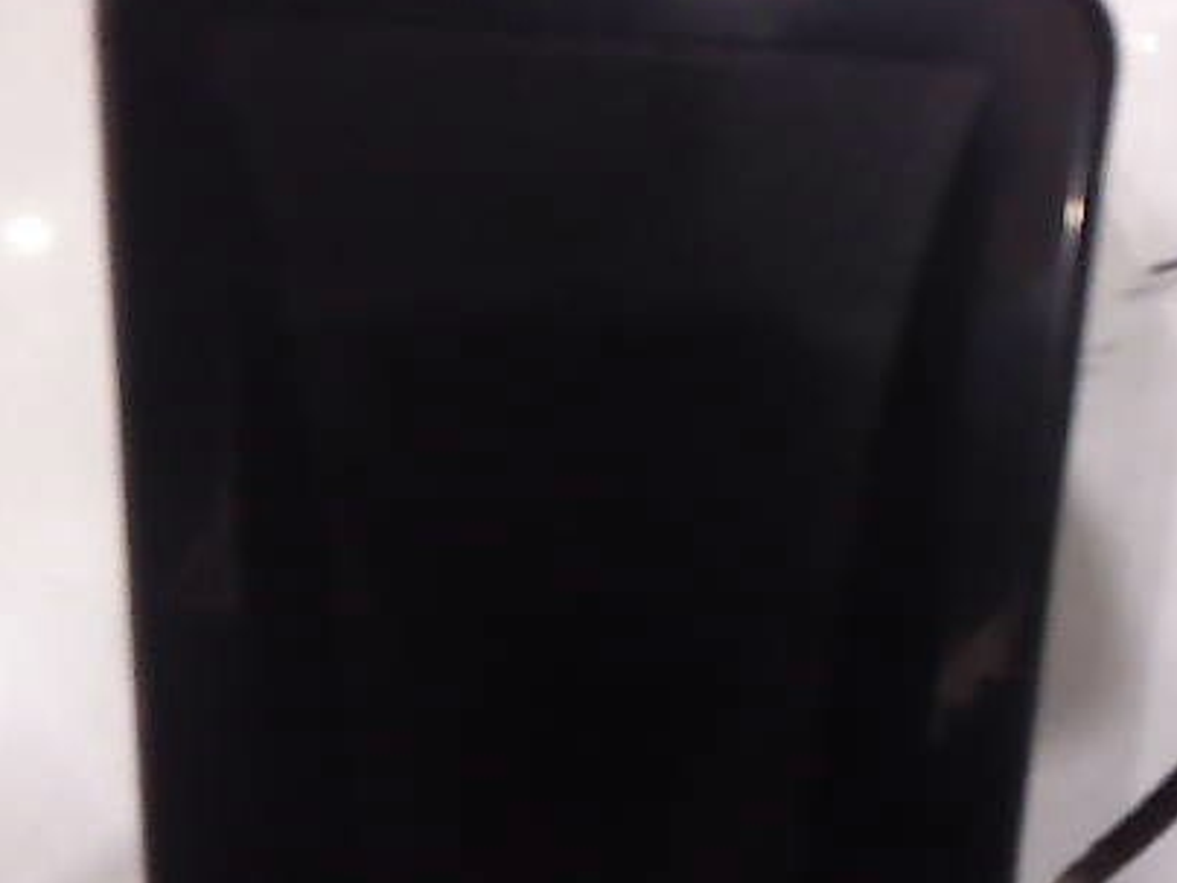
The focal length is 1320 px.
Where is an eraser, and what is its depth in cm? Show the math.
Location: (607, 531)
Opposite edges: (129, 534), (1053, 534)
Apparent size = 1053 - 129 = 924 px
Physical size ≈ 5.4 cm
Distance from the camera = focal length × physical size / apparent size = 1320 × 5.4 / 924 = 7.7 cm
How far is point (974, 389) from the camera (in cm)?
7.5
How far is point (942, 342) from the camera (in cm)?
7.5
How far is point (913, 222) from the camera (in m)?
0.074
